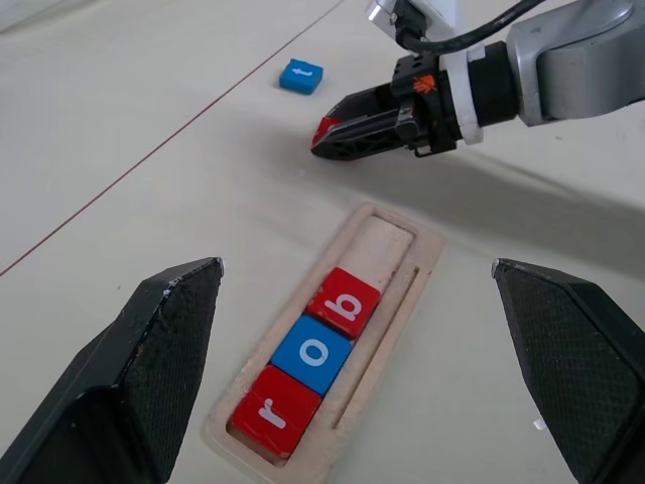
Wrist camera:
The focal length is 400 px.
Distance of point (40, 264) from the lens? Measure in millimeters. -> approximately 216 mm
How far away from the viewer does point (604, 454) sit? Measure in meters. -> approximately 0.063 m
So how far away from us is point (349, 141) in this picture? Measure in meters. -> approximately 0.265 m
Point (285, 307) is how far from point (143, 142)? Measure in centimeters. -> approximately 16.0 cm
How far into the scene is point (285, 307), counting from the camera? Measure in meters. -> approximately 0.212 m
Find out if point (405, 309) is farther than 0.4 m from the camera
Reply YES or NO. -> NO
